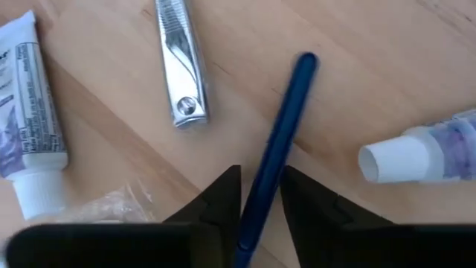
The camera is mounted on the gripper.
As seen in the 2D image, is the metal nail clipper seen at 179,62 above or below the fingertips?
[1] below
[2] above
2
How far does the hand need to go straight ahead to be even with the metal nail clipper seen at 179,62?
0.5 in.
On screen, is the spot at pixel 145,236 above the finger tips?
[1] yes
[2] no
2
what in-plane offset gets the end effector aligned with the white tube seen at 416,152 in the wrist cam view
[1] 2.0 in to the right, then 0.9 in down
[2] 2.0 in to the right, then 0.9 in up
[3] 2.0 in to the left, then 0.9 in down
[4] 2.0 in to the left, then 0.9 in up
2
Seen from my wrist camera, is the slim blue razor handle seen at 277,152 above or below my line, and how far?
0.6 in up.
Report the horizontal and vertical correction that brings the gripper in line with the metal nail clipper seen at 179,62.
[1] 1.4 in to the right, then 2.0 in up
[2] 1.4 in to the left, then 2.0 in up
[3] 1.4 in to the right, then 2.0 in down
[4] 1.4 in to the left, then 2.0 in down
2
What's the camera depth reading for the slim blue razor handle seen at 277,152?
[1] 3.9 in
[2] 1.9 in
1
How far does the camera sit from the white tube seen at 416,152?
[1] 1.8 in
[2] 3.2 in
2
